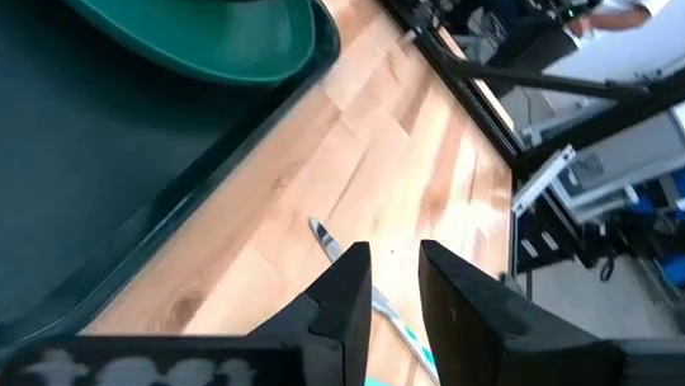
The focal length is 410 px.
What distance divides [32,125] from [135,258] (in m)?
0.093

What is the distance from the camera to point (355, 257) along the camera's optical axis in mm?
94

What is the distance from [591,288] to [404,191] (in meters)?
3.330

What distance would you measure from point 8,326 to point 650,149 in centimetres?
238.0

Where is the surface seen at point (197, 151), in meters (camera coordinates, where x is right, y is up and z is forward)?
(-0.103, 0.029, 0.296)

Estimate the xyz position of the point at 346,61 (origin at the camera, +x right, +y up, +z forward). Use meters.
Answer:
(0.006, 0.159, 0.497)

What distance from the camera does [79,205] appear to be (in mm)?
232

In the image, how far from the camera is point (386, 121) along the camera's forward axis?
0.506 metres

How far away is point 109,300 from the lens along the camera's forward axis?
21.3cm

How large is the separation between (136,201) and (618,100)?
69.1cm

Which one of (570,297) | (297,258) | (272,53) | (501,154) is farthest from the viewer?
(570,297)

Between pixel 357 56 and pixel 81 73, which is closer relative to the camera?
pixel 81 73

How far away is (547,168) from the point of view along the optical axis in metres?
0.703

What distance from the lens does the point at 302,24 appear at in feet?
1.316

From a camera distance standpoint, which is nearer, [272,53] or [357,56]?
[272,53]

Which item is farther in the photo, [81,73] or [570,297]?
[570,297]

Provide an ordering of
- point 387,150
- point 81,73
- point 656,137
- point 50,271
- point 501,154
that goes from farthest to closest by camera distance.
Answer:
point 656,137 → point 501,154 → point 387,150 → point 81,73 → point 50,271

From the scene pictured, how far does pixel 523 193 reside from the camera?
70.1cm

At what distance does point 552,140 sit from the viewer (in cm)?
70.6

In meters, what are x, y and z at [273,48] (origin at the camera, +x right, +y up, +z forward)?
(-0.064, 0.135, 0.385)

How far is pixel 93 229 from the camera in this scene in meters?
0.232

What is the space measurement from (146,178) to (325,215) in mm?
152

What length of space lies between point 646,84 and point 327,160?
53.0cm
